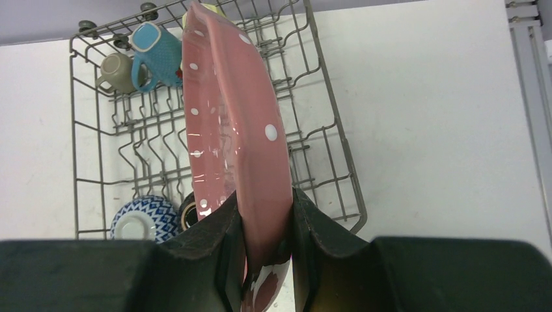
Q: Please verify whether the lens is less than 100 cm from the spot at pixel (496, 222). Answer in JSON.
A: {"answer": true}
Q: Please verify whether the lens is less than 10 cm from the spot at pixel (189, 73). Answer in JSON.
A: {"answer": false}
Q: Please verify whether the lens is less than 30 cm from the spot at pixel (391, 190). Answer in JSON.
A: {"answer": false}
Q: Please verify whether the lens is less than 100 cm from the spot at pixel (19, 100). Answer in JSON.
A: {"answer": true}
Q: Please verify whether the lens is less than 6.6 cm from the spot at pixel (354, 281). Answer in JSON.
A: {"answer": true}
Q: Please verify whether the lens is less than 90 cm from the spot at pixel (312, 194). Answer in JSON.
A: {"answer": true}
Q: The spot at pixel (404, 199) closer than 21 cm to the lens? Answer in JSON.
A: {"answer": false}
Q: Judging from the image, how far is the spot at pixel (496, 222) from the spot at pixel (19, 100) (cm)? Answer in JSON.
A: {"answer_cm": 93.8}
